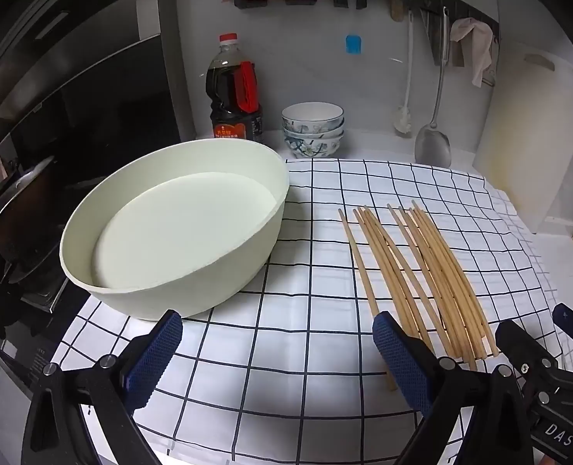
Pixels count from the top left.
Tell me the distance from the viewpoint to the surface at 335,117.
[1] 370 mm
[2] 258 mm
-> 1
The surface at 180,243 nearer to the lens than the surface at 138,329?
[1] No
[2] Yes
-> 1
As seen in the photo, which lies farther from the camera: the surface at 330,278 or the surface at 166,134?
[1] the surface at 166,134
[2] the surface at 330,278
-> 1
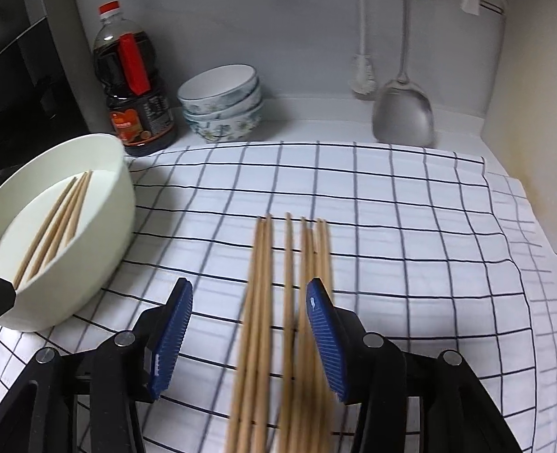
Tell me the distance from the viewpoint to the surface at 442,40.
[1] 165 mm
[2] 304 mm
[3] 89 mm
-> 2
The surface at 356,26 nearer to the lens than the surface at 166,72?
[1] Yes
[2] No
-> 1
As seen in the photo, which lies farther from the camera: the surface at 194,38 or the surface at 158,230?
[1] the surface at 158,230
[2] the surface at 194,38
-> 2
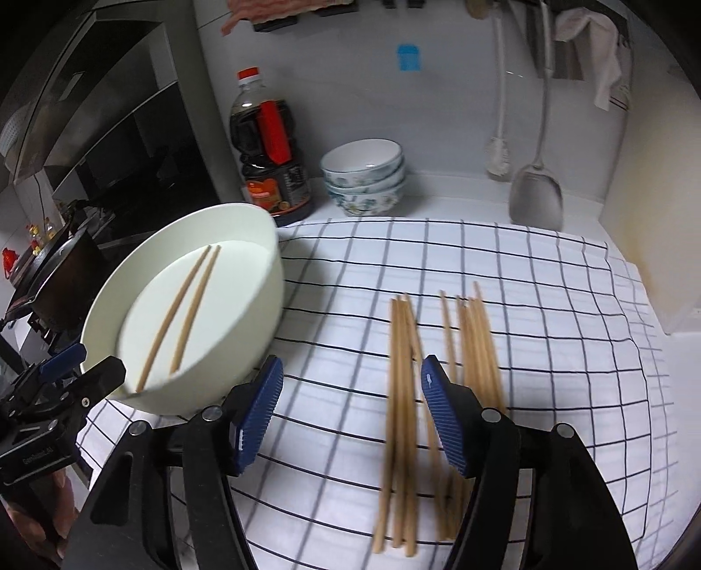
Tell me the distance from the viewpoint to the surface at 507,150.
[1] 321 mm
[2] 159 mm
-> 1
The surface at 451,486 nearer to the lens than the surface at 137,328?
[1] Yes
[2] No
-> 1
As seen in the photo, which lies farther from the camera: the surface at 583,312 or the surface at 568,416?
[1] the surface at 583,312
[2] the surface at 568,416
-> 1
